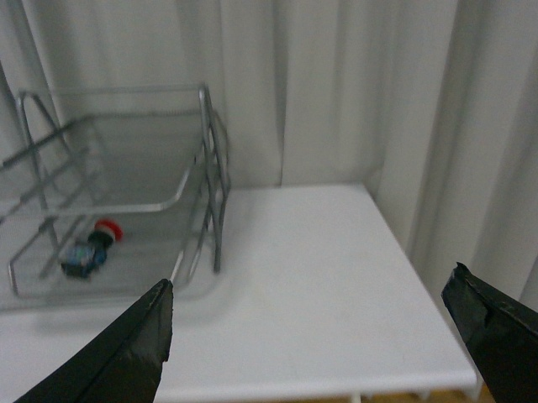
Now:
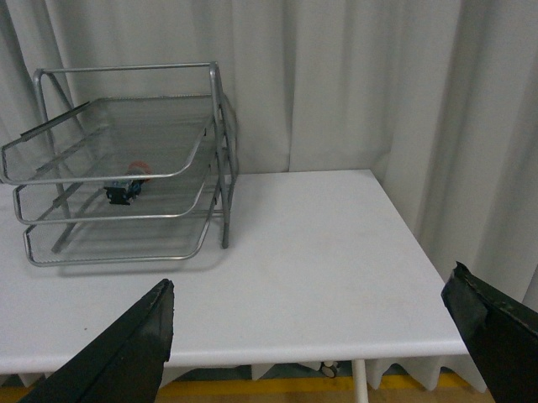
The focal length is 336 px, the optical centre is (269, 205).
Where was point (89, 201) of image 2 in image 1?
[77, 226]
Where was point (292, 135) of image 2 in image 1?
[284, 151]
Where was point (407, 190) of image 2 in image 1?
[400, 205]
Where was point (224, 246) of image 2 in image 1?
[215, 272]
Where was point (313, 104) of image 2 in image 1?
[305, 120]
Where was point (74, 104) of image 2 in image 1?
[60, 123]
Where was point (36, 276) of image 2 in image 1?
[22, 307]
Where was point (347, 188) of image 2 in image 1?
[340, 205]
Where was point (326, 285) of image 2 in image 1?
[319, 313]
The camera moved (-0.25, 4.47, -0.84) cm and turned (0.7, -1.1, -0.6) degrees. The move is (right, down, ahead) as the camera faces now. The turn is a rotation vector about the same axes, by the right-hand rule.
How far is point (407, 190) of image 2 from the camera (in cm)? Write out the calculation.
Match in image 1: (400, 205)
Lens distortion: small
Without the rotation = (400, 205) rotated by (-0.7, 1.1, 0.6) degrees = (407, 211)
Parallax in y = 211 - 190 = 21 px
Pixels from centre = 211 - 205 = 6 px
Depth = (focal length * move down - pixels from centre * move ahead) / parallax = (336 * 4.47 - 6 * (-0.84)) / 21 = (1501.92 - (-5.04)) / 21 = 1506.96 / 21 = 71.8 cm
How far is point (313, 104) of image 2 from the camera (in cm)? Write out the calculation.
Match in image 1: (305, 120)
Lens distortion: small
Without the rotation = (305, 120) rotated by (-0.7, 1.1, 0.6) degrees = (312, 125)
Parallax in y = 125 - 104 = 21 px
Pixels from centre = 125 - 205 = -80 px
Depth = (focal length * move down - pixels from centre * move ahead) / parallax = (336 * 4.47 - (-80) * (-0.84)) / 21 = (1501.92 - 67.2) / 21 = 1434.72 / 21 = 68.3 cm
